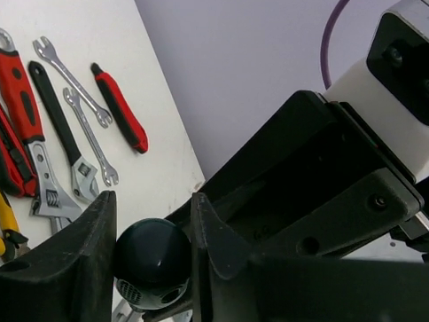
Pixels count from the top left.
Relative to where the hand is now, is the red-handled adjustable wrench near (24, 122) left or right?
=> To reach the red-handled adjustable wrench near (24, 122), the hand has to go left.
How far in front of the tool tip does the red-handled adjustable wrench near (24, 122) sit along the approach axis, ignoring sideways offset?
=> The forward offset of the red-handled adjustable wrench near (24, 122) from the gripper's fingertips along the approach axis is 184 mm.
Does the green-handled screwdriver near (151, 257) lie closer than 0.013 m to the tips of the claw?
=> No.
